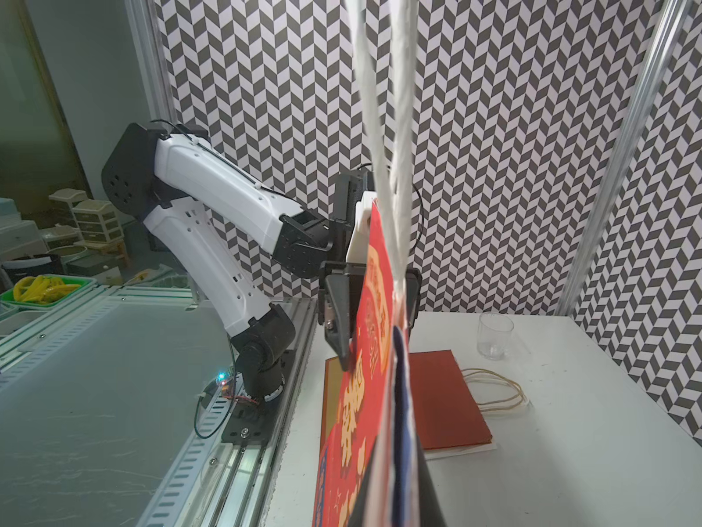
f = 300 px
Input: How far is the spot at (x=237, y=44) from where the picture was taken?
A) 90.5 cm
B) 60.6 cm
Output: B)
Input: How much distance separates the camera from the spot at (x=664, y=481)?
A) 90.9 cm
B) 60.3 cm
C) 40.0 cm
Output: C)
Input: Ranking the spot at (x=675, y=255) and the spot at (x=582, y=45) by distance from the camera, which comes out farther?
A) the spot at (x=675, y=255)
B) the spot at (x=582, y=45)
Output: B)
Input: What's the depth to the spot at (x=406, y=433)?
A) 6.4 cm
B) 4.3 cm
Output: A)
